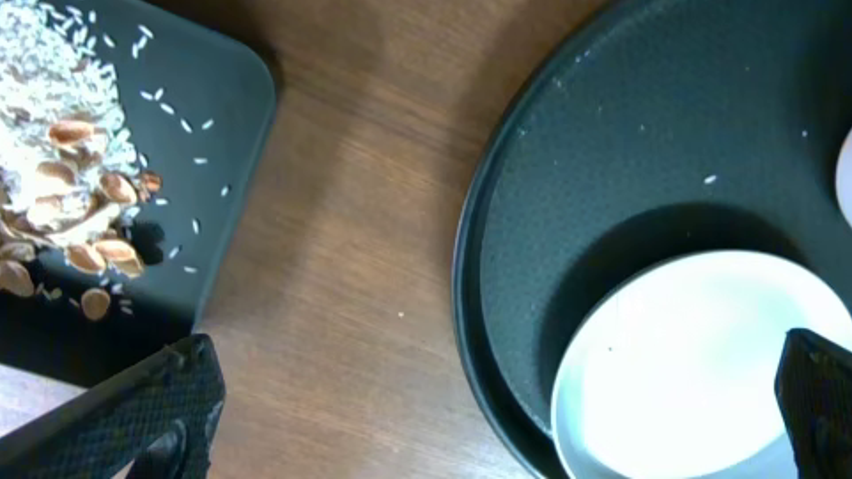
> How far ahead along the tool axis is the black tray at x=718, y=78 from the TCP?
8.9 in
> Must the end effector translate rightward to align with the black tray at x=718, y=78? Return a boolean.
true
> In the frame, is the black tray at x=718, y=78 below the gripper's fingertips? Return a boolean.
false
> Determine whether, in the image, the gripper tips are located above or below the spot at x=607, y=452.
above
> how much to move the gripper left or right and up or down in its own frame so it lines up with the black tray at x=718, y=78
4.5 in right and 1.0 in down
